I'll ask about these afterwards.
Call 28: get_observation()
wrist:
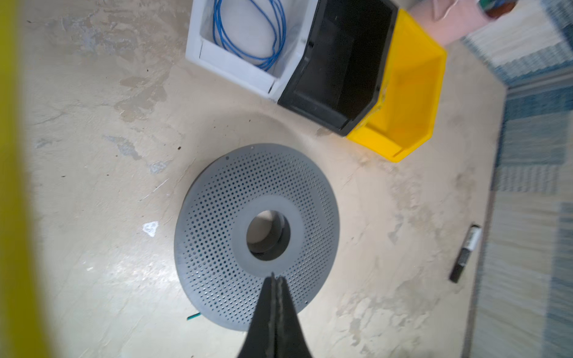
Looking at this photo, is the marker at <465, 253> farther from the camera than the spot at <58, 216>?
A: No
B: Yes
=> B
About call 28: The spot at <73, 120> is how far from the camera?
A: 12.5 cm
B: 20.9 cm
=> B
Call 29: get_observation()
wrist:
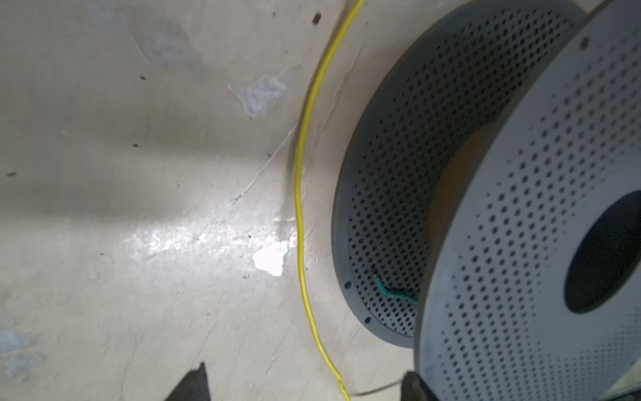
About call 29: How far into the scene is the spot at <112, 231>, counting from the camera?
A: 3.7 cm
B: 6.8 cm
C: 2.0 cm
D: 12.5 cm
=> D
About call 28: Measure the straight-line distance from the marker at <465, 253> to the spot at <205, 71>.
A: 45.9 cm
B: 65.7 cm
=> B
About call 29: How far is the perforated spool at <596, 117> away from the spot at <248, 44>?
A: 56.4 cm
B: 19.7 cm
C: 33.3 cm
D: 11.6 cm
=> D
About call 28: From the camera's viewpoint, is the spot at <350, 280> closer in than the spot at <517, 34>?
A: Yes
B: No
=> A
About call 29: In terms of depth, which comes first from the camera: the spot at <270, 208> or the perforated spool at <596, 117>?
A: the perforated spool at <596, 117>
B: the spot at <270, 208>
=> A
